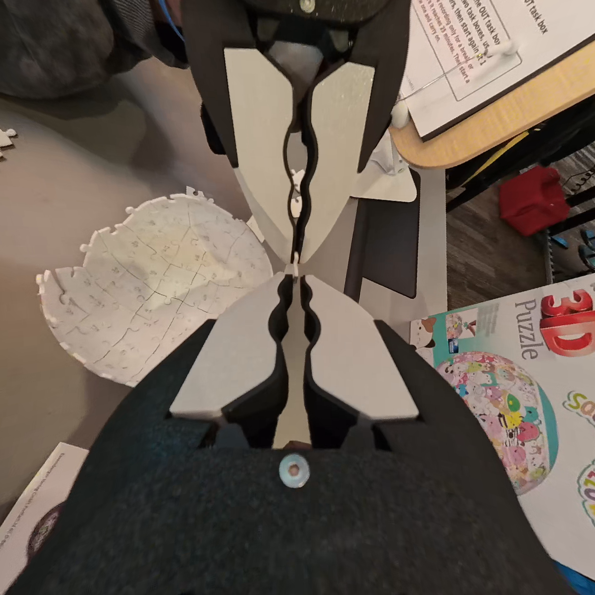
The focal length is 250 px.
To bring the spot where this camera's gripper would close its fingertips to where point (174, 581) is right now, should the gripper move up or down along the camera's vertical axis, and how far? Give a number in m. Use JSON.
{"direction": "down", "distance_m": 0.052}

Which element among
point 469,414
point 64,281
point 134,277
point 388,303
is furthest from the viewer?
point 388,303

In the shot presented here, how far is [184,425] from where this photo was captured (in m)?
0.06

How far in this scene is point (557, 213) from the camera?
1.84m

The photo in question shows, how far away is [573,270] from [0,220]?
336.0cm

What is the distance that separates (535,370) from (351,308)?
0.672 ft

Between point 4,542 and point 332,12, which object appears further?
point 4,542

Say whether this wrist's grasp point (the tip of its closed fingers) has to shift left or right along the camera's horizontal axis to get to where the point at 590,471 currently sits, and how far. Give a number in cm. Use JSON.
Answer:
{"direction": "right", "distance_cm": 18.6}

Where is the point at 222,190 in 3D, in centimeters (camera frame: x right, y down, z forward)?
(-8.7, -12.4, 28.8)

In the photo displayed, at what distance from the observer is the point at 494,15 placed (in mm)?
208

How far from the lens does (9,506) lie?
0.527 ft

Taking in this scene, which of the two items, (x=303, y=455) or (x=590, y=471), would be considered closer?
(x=303, y=455)

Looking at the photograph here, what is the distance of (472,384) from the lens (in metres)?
0.24

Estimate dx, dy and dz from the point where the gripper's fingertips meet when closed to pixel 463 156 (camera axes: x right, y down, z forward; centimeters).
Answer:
(14.9, -11.6, 8.1)

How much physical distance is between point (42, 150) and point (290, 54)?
10.01 inches

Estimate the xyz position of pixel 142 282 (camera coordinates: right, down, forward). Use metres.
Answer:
(-0.131, -0.013, 0.211)

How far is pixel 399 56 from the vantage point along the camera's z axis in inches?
4.18

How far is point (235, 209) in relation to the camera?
0.29 meters

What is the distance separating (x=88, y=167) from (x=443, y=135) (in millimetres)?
335

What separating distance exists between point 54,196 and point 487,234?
7.471 ft

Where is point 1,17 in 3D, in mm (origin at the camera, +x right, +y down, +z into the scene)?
(-207, -195, 174)

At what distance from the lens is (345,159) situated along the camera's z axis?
0.12 metres

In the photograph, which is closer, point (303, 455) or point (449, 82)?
point (303, 455)

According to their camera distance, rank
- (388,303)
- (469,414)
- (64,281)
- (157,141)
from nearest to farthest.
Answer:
1. (469,414)
2. (64,281)
3. (157,141)
4. (388,303)

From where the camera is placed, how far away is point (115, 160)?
0.25m

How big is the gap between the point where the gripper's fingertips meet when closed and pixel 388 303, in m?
0.23

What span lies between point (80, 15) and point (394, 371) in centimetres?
29.1
